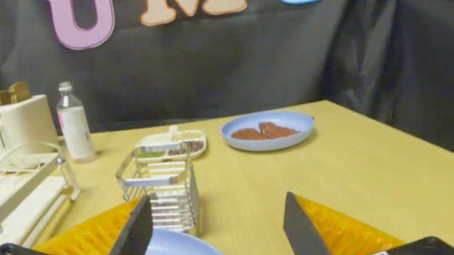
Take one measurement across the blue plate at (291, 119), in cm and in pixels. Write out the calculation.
Actual size ≈ 19.6 cm
Opposite edges: (223, 136), (313, 125)
Apparent size = √((313 - 223)² + (136 - 125)²) = 91 px
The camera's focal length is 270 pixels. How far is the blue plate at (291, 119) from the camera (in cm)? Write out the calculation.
Depth = focal length × actual size / apparent size = 270 × 19.6 / 91 = 58.2 cm
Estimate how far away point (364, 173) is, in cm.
34.7
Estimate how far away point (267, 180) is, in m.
0.39
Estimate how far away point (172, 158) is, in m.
0.50
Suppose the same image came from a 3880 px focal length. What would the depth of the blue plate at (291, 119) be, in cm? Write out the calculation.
Depth = focal length × actual size / apparent size = 3880 × 19.6 / 91 = 835.7 cm
